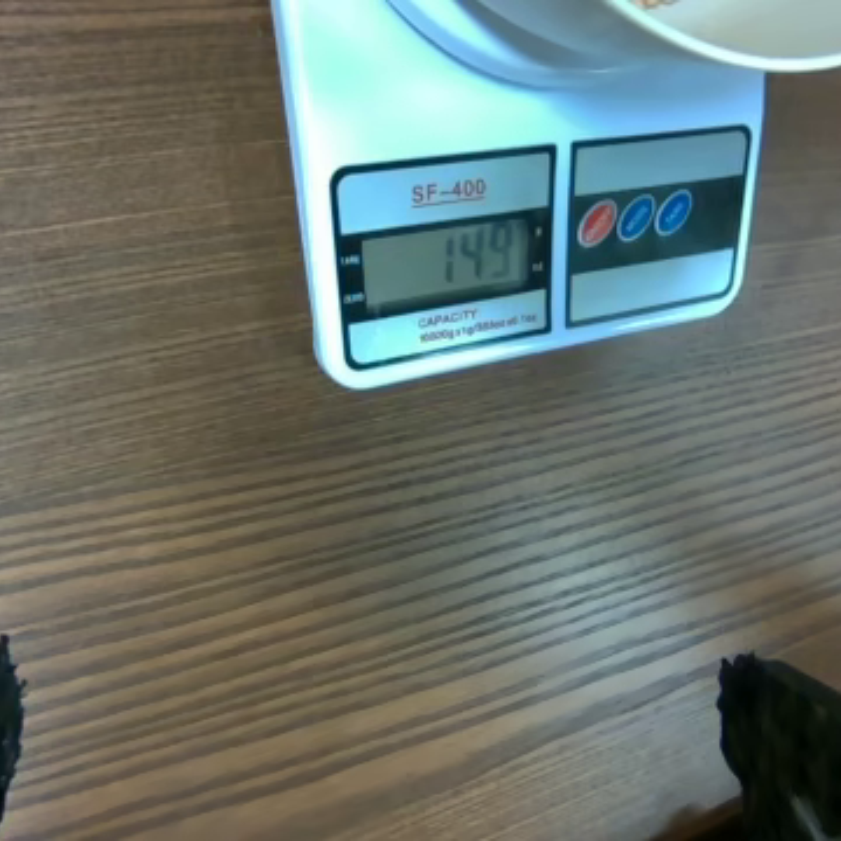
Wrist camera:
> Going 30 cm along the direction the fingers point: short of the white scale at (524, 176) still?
No.
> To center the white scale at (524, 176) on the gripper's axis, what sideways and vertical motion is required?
Right 3.8 cm, up 4.0 cm.
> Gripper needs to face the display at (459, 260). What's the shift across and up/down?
Right 2.0 cm, up 1.9 cm.
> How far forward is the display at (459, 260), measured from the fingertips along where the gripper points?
14.3 cm.
